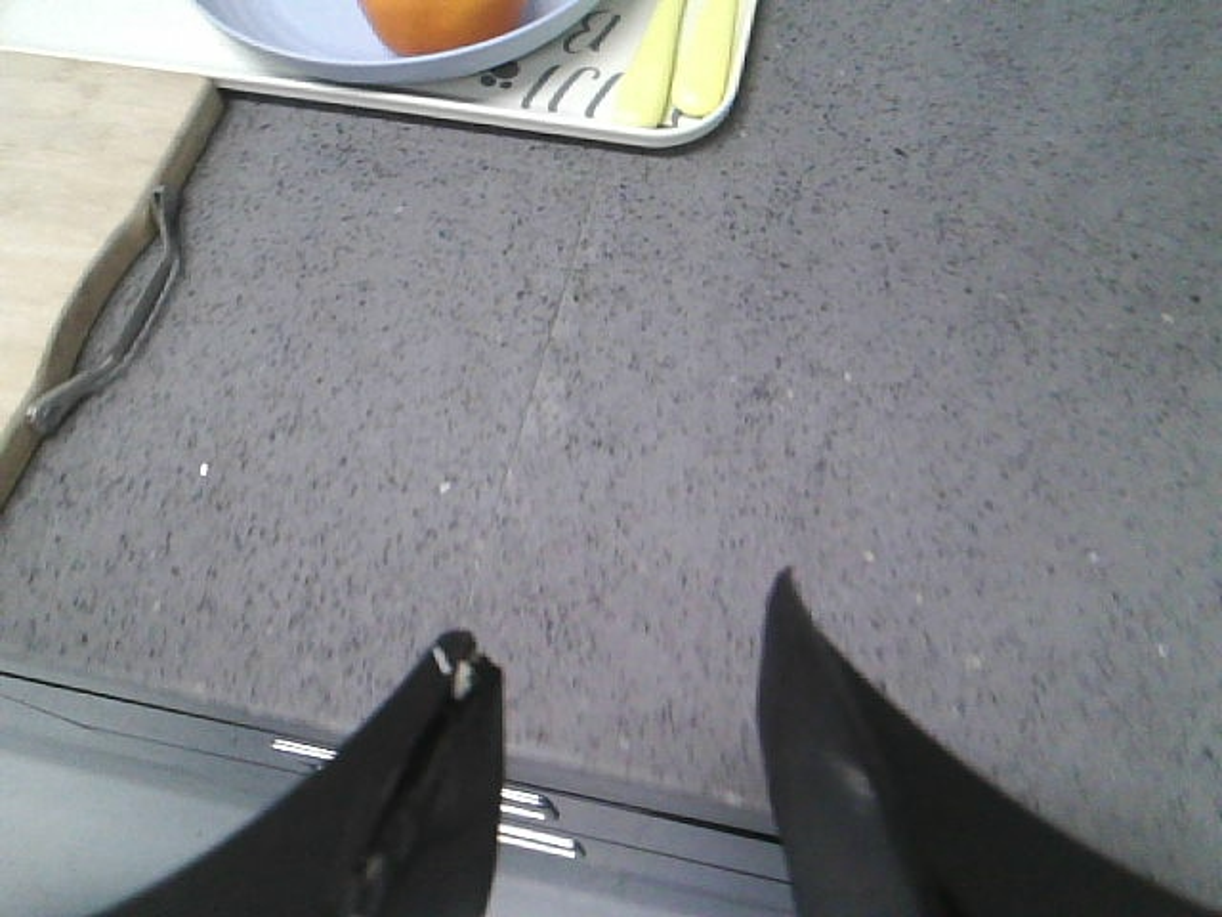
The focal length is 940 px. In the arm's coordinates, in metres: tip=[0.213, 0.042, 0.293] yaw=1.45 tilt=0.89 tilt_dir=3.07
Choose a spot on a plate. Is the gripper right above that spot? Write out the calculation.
Plate: pixel (325, 39)
Where the gripper would land: (671, 868)
Offset right in the picture ≈ -0.141 m
Offset up in the picture ≈ 0.352 m
Picture right, in the arm's axes = (cos(yaw), sin(yaw)) = (cos(1.45), sin(1.45)) = (0.121, 0.993)
Picture up, in the arm's axes = (-sin(yaw), cos(yaw)) = (-0.993, 0.121)
Move = offset right × picture right + offset up × picture up = -0.141 × (0.121, 0.993) + 0.352 × (-0.993, 0.121) = (-0.367, -0.097) m
Target = tip + move = (0.213, 0.042) + (-0.367, -0.097) = (-0.154, -0.055) m
Length of the move = √((-0.367)² + (-0.097)²) = 0.380 m
Lined up (within 0.02 m)? 0.380 ≥ 0.02, so no
